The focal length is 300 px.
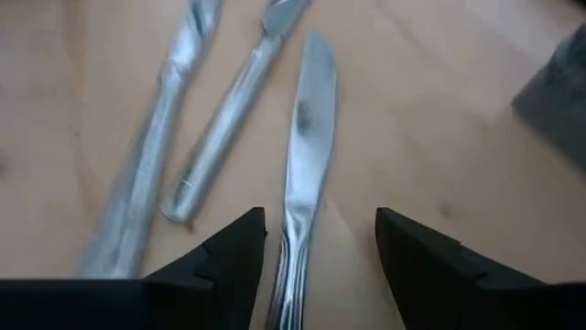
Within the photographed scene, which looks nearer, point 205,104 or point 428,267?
point 428,267

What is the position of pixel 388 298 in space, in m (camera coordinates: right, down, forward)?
(0.033, 0.046, 0.103)

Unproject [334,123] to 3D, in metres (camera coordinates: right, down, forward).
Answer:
(0.019, -0.020, 0.141)

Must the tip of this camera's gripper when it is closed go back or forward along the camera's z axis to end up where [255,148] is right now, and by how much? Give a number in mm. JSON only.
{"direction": "forward", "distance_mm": 25}

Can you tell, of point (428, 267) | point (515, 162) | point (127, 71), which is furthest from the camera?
point (127, 71)

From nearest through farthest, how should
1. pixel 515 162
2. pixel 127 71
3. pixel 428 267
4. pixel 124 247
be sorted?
pixel 428 267
pixel 124 247
pixel 515 162
pixel 127 71

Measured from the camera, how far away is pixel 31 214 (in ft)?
0.395

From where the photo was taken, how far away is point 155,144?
0.130m

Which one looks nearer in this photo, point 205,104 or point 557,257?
point 557,257

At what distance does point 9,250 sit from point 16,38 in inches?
5.46

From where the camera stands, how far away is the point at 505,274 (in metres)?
0.060

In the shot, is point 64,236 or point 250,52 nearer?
point 64,236

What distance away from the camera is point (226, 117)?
13.7 centimetres

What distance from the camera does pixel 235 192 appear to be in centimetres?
12.3

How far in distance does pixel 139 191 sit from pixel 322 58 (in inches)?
4.36

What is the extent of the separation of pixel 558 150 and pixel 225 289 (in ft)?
0.511

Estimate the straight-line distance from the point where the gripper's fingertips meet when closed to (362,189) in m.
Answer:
0.024

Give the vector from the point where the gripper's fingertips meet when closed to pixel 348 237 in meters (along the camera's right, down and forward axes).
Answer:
(0.010, 0.009, 0.004)

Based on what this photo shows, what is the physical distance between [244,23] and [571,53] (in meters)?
0.161

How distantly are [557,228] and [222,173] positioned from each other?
137 mm

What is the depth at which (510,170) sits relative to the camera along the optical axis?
129 millimetres

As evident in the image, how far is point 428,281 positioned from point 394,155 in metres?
0.069

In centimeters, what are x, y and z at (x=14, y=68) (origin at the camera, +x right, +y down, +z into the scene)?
(-15.6, -5.4, 16.3)

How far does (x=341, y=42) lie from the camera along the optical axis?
0.170m

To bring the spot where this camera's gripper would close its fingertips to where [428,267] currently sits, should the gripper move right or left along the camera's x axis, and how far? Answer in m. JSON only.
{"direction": "right", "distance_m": 0.022}

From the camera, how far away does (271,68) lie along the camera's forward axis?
0.158 meters

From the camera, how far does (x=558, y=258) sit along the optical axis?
110 mm
